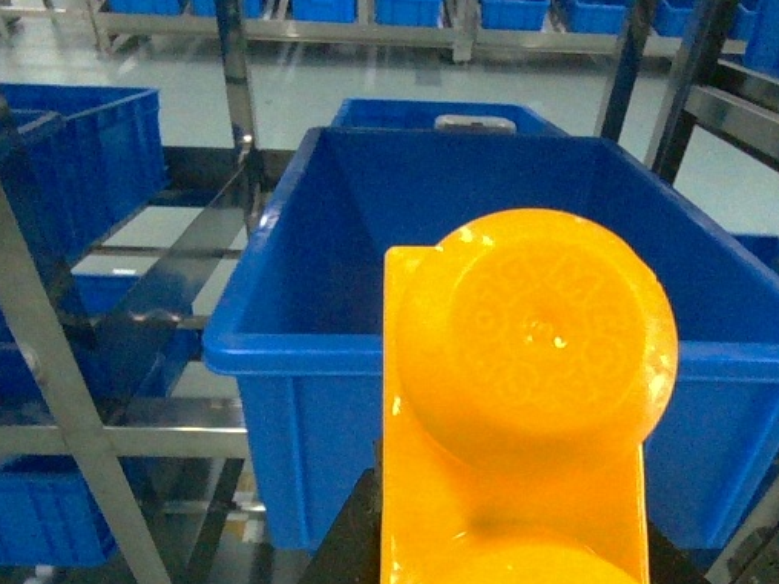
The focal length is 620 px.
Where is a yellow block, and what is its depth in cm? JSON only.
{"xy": [525, 465], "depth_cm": 6.4}
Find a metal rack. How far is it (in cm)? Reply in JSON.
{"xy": [32, 325], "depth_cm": 44.1}
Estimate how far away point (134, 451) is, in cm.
53.3
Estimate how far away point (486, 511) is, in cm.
7.0
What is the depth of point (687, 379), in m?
0.326
